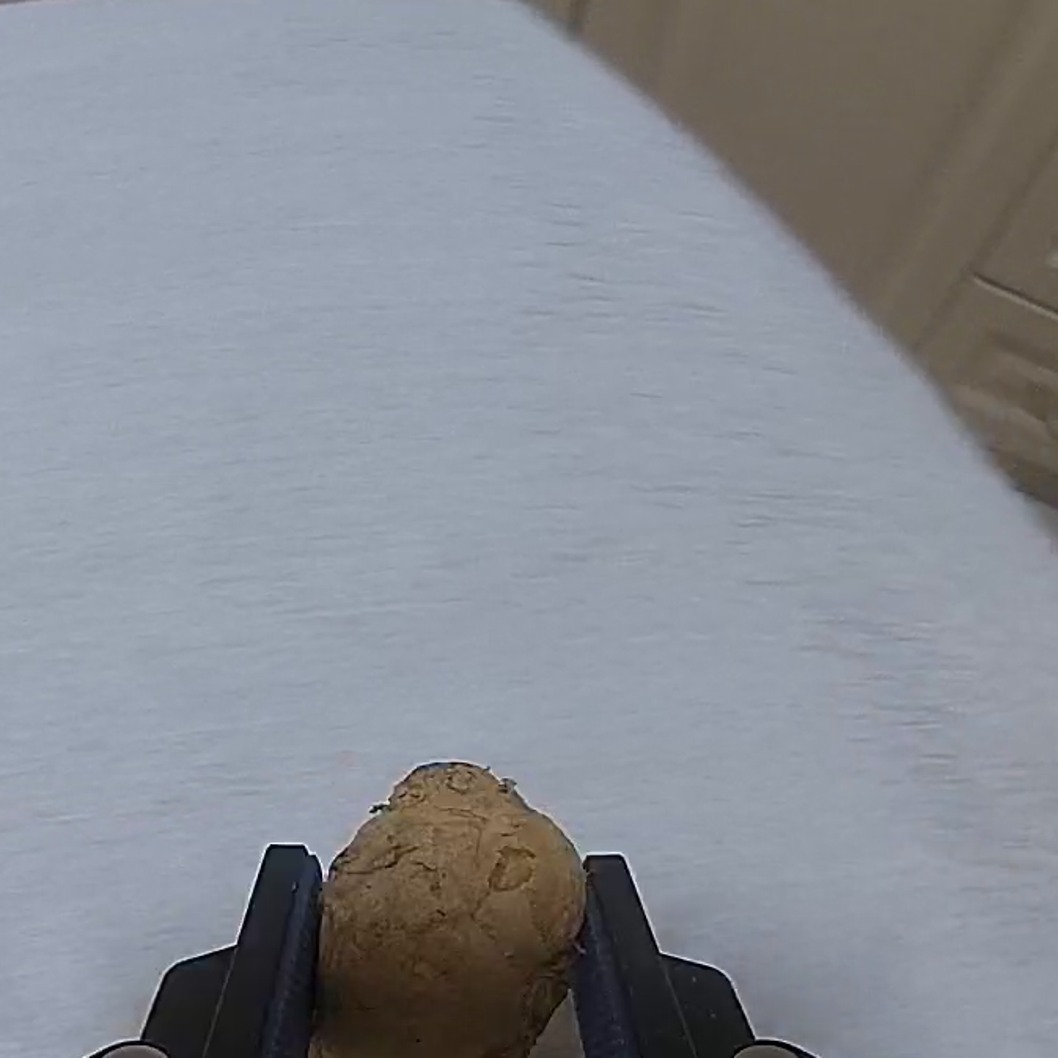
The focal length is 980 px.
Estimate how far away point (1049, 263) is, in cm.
69.8
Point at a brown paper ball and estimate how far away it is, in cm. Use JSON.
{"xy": [456, 895], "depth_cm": 9.7}
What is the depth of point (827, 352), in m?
0.162
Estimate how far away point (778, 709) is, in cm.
14.1
